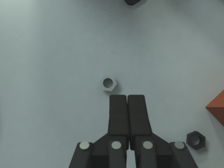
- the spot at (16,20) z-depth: 8 in
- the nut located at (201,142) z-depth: 7 in
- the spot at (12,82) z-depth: 8 in
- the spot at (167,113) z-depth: 7 in
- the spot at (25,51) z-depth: 8 in
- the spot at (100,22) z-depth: 8 in
